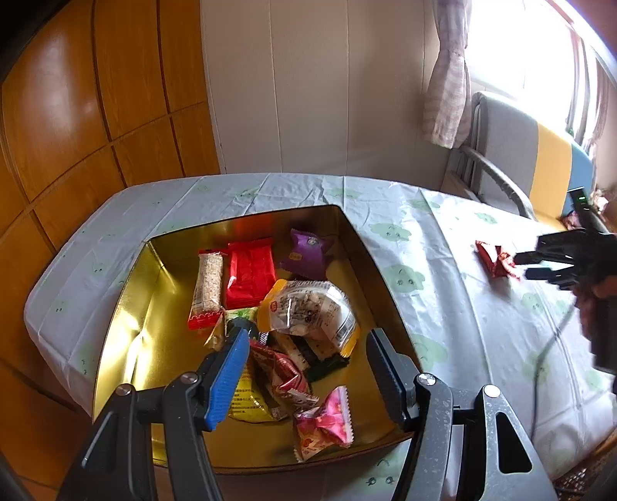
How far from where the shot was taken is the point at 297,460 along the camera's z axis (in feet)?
0.462

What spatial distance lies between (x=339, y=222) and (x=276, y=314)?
6.51 inches

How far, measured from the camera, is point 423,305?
9.57 inches

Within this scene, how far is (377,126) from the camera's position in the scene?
1060 millimetres

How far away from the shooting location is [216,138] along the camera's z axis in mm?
1223

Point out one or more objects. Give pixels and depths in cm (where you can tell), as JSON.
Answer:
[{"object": "clear bun pack", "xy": [309, 308]}, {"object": "sesame bar", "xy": [208, 285], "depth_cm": 23.8}, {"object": "gold tin box", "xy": [127, 308], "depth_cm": 21.1}, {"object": "pink pack", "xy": [328, 420], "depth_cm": 13.7}, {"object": "red pack", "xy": [251, 273], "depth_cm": 25.8}, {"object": "yellow cushion", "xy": [548, 162]}]

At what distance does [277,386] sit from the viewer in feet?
0.486

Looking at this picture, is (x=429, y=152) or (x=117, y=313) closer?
(x=117, y=313)

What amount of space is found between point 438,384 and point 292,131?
137.0cm

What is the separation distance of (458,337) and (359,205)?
264 millimetres

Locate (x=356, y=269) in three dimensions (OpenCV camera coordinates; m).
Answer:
(0.058, 0.001, 0.271)

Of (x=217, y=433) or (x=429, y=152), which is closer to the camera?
(x=217, y=433)

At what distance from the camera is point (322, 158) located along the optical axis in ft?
4.136

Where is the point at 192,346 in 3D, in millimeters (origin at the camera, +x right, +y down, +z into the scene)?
(-119, 81, 218)

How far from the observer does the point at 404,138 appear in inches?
42.22

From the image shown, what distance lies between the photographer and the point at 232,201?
418 mm

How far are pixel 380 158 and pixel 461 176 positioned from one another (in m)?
0.482

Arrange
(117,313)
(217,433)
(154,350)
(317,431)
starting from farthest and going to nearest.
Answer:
(154,350) → (117,313) → (217,433) → (317,431)
